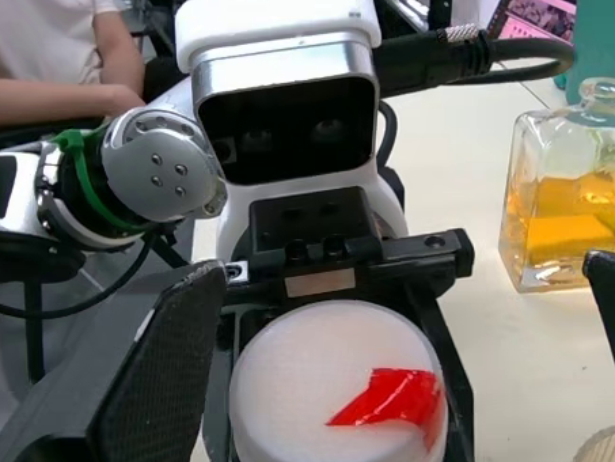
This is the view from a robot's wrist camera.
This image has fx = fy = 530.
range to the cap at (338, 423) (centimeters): 8.7
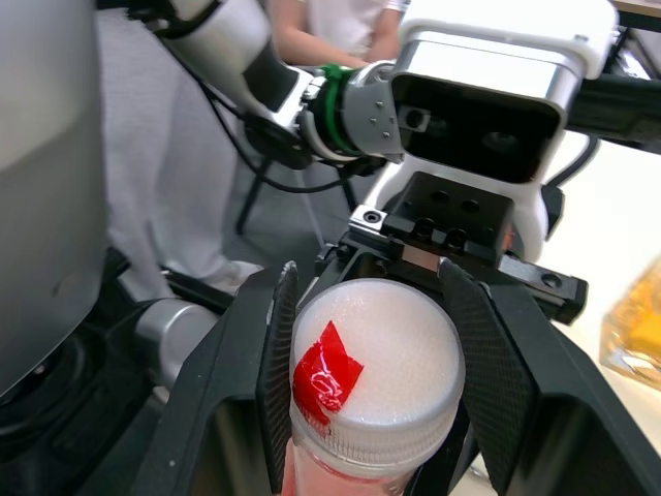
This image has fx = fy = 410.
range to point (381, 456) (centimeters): 7.9
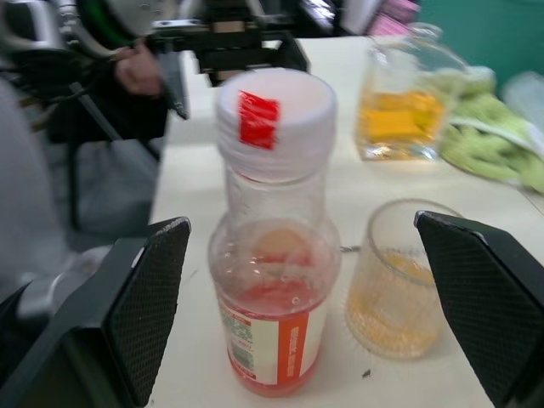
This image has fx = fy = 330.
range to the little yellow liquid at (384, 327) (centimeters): 21.4
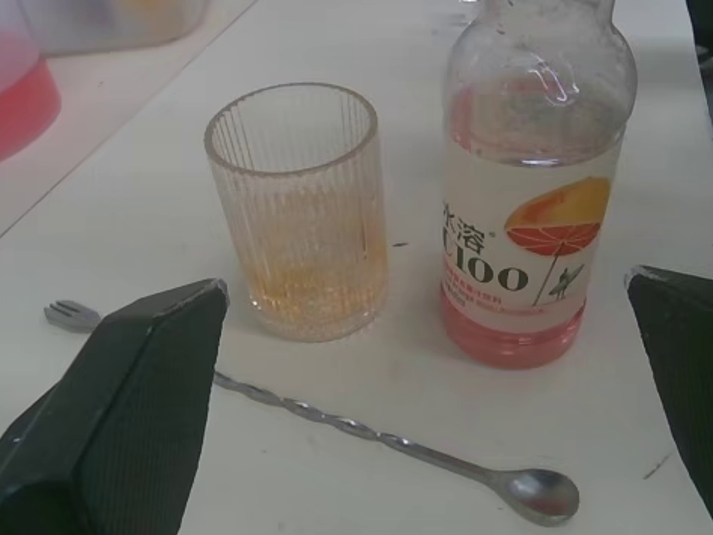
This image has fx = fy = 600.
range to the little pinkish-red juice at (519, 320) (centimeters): 23.7
